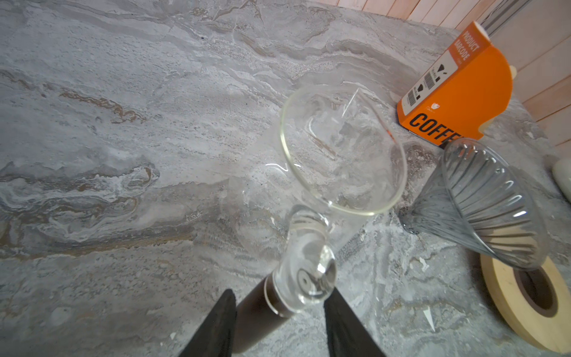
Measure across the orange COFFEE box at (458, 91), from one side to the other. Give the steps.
Actual size ≈ 9.9 cm
Edge pixels: (430, 66), (489, 119)
Size in the image = √((489 − 430)² + (119 − 66)²) = 79 px
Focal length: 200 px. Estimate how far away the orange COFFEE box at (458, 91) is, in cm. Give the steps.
Depth = focal length × actual size / size in the image = 200 × 9.9 / 79 = 25.1 cm
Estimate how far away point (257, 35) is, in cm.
29.1
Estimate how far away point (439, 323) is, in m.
0.21
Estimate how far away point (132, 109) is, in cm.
19.6
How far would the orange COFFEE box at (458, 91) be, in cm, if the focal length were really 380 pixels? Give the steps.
Depth = focal length × actual size / size in the image = 380 × 9.9 / 79 = 47.6 cm
